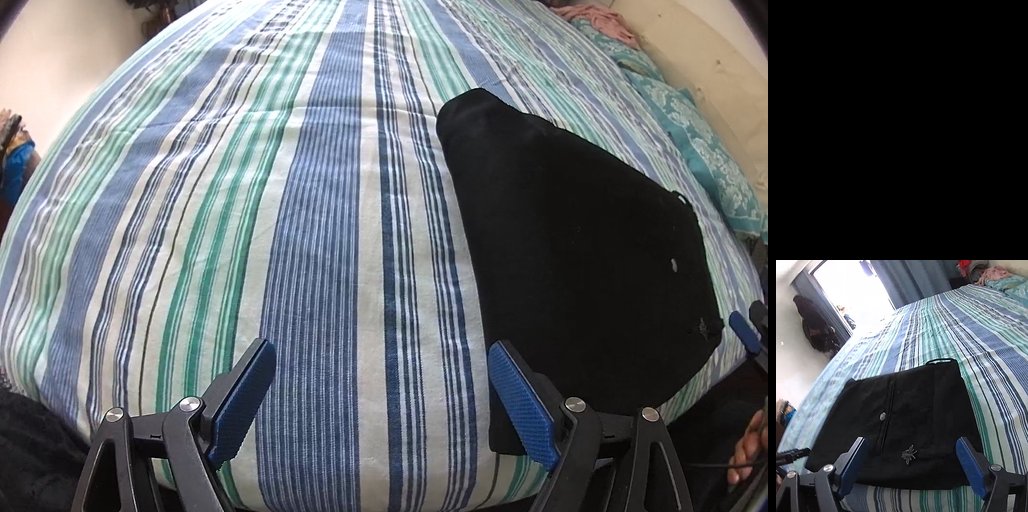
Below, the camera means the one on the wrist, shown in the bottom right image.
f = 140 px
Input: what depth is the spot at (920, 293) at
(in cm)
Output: 198.1
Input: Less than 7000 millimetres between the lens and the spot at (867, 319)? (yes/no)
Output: yes
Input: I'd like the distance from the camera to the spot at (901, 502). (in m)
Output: 0.150
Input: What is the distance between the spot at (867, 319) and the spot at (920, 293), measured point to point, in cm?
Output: 157.5
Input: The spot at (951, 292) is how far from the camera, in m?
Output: 1.179
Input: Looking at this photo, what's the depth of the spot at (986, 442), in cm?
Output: 15.4
